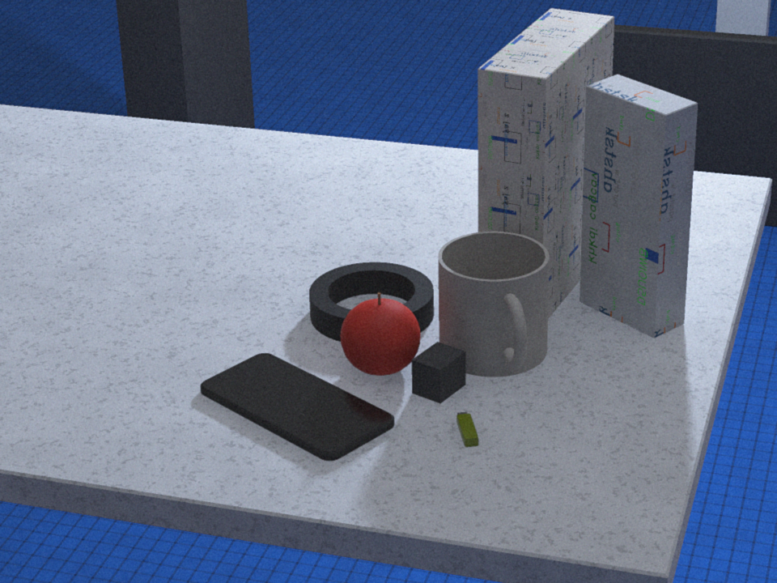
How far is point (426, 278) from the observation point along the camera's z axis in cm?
154.1

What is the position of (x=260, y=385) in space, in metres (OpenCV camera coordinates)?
(-0.103, 0.075, 1.418)

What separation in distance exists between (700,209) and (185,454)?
24.30 inches

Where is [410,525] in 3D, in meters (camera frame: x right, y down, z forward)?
(0.016, 0.167, 1.257)

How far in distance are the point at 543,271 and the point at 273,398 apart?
9.39 inches

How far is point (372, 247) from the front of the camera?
1.651 m

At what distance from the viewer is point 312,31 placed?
4738mm

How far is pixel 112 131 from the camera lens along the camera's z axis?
6.286 ft

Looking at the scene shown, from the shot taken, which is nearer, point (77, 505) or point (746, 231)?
point (77, 505)

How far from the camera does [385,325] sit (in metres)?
1.408

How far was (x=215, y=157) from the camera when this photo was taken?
1847 mm

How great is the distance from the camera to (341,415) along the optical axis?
1.374 meters

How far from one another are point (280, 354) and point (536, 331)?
21.6 centimetres

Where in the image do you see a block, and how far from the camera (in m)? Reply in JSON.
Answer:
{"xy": [439, 372], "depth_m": 1.389}

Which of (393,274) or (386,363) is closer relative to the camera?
(386,363)

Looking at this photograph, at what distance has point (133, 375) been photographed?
1453 millimetres

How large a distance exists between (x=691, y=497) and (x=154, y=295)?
53.3cm
